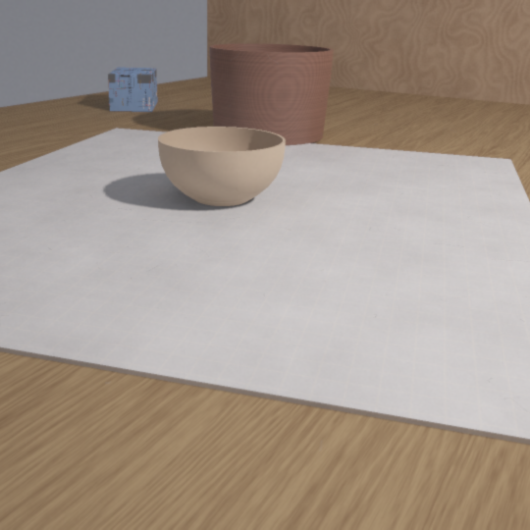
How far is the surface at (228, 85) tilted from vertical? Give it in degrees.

3

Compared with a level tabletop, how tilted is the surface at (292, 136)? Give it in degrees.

86

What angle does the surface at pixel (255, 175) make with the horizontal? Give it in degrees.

74

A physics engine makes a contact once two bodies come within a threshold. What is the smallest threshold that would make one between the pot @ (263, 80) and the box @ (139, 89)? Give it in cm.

15.2

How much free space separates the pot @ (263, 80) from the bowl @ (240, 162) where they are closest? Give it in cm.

15.4

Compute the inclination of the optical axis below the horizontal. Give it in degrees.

22

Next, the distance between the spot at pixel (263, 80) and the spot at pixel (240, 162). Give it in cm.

24.5

